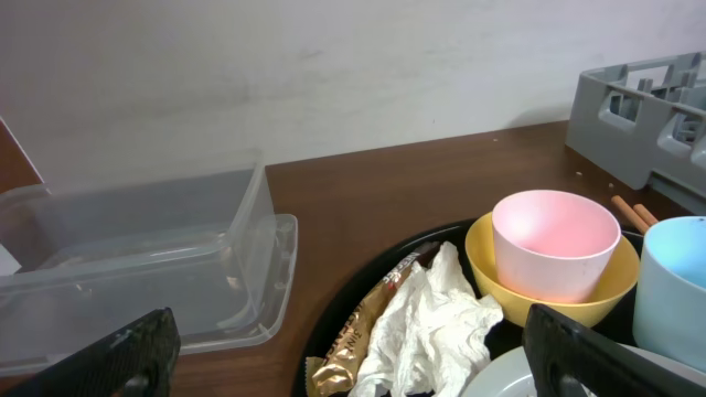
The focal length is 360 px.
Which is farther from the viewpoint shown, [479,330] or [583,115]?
[583,115]

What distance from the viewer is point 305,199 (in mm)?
509

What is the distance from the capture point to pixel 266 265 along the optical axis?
361mm

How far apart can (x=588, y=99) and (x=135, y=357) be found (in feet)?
1.852

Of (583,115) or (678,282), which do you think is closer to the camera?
(678,282)

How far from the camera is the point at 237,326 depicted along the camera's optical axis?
0.317 m

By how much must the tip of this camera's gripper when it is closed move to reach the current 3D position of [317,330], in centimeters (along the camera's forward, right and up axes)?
(18.8, -3.0, -7.0)

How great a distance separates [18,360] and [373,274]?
313 mm

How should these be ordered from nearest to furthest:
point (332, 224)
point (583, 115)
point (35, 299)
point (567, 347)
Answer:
point (567, 347) < point (35, 299) < point (332, 224) < point (583, 115)

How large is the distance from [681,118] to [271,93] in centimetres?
51.5

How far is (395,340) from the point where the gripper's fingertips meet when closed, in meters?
0.162

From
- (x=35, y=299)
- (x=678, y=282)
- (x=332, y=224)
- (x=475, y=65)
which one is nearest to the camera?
(x=678, y=282)

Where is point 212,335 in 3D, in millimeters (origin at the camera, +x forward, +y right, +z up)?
(314, -126, -121)

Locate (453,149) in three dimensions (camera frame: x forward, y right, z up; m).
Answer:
(0.577, 0.158, 0.080)

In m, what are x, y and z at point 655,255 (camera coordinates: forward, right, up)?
(0.232, 0.197, -0.037)

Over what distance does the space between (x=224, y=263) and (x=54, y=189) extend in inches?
11.65

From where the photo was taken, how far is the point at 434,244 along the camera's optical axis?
0.340 metres

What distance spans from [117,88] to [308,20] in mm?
316

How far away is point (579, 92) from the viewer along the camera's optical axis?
0.492 meters

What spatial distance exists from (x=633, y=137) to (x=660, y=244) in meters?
0.240

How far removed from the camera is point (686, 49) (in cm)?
56.0

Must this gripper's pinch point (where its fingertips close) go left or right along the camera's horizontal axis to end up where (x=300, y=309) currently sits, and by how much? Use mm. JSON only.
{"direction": "left", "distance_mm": 50}

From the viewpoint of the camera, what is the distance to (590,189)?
1.401 ft

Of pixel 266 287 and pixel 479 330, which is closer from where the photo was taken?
pixel 479 330

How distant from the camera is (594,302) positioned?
246mm

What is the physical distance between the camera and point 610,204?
1.302 ft

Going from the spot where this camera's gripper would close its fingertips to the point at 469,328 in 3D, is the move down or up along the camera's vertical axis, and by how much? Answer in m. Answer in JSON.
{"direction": "down", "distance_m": 0.053}
